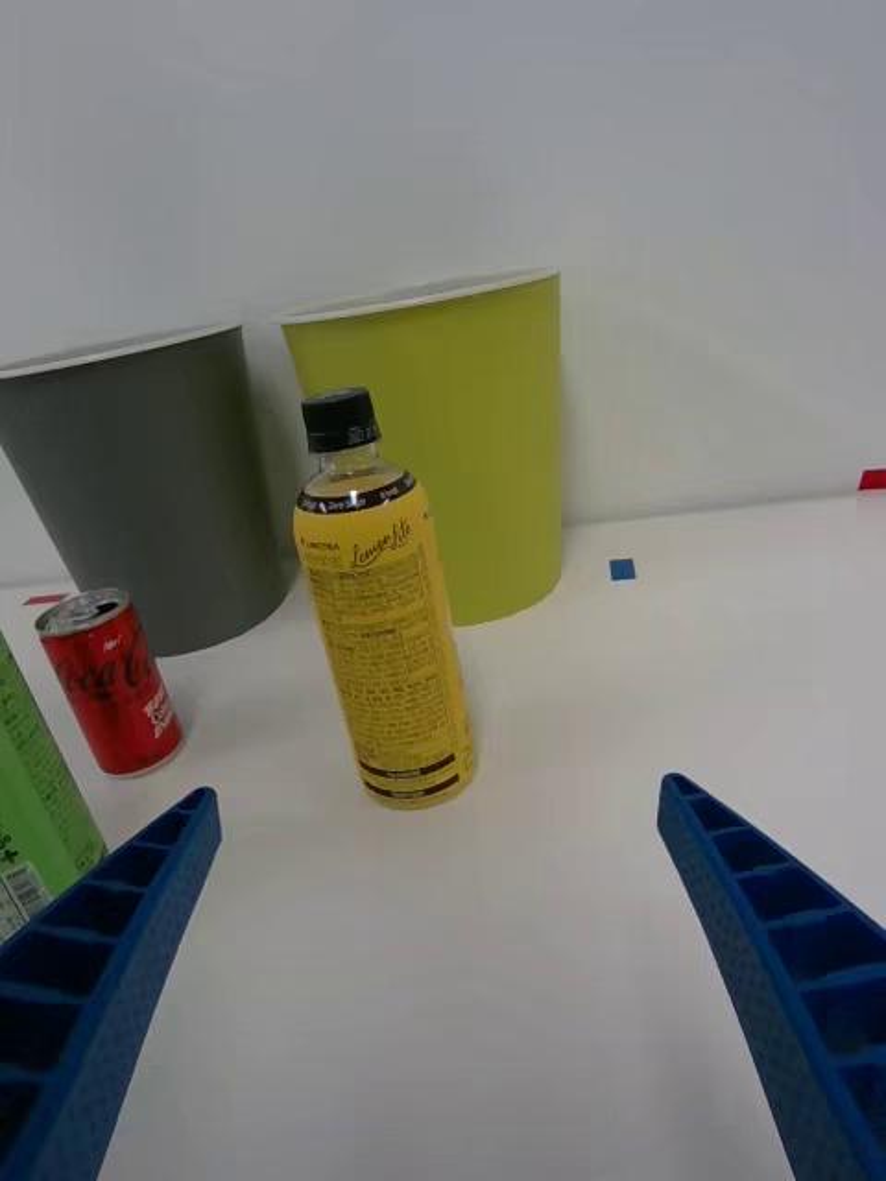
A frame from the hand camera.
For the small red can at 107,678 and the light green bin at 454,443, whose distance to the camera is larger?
The light green bin.

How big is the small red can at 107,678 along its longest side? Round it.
Roughly 11 cm.

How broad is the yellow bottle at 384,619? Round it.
Roughly 6 cm.

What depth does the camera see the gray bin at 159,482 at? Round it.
Roughly 51 cm.

